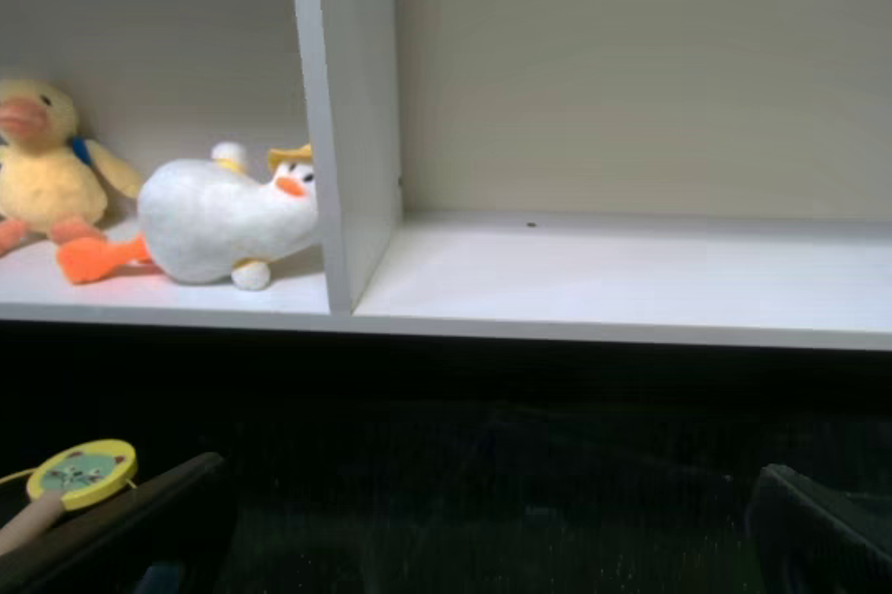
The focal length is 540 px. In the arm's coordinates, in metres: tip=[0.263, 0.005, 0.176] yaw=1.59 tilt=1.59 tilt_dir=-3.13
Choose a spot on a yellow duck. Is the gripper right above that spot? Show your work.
Yellow duck: at (50, 192)
Spot straight below the gripper: below the picture
Error right in the picture ≈ -0.314 m
Error up in the picture ≈ 0.290 m
Picture right, in the arm's axes = (cos(yaw), sin(yaw)) = (cos(1.59), sin(1.59)) = (-0.019, 1.000)
Picture up, in the arm's axes = (-sin(yaw), cos(yaw)) = (-1.000, -0.019)
Move = error right × picture right + error up × picture up = -0.314 × (-0.019, 1.000) + 0.290 × (-1.000, -0.019) = (-0.284, -0.320) m
New position = tip + move = (0.263, 0.005) + (-0.284, -0.320) = (-0.021, -0.315) m
Distance to move = √((-0.284)² + (-0.320)²) = 0.428 m
Lined up (within 0.02 m)? 0.428 ≥ 0.02, so no
